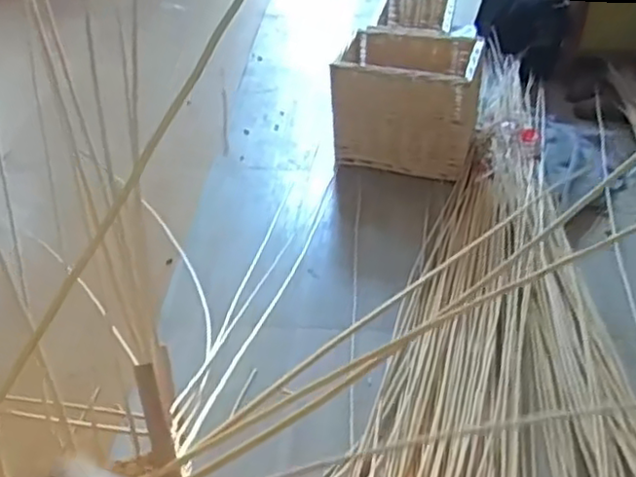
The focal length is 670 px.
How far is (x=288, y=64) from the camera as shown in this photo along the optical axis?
7.286 ft

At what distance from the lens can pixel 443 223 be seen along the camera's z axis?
150.0 centimetres

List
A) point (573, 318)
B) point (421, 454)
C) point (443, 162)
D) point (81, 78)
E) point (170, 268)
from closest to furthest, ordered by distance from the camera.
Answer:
point (421, 454) → point (573, 318) → point (170, 268) → point (443, 162) → point (81, 78)

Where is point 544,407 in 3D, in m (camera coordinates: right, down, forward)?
(0.382, 0.285, 1.133)

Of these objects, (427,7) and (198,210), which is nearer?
(198,210)

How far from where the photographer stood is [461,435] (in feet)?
3.573

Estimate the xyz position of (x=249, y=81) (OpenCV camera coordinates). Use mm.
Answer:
(-217, -500, 2118)

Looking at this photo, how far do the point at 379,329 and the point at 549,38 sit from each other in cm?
110.3

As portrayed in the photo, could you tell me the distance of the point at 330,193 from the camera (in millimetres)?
1667

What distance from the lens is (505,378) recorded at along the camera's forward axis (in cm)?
117.4

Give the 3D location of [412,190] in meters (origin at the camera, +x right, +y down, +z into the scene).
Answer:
(0.229, -0.117, 1.627)

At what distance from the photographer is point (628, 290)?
53.60 inches

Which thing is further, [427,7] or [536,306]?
[427,7]

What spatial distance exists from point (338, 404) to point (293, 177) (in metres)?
0.733

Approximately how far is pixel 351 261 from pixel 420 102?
407 mm

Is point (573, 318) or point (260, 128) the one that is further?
point (260, 128)

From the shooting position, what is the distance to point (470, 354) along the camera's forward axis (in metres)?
1.216

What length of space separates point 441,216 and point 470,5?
3.283ft

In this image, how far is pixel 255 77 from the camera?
84.22 inches

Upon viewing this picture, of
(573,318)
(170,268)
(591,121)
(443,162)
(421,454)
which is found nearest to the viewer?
(421,454)

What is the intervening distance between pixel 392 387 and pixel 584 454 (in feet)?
1.041

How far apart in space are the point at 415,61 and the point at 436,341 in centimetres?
77.5

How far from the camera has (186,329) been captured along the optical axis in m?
1.289
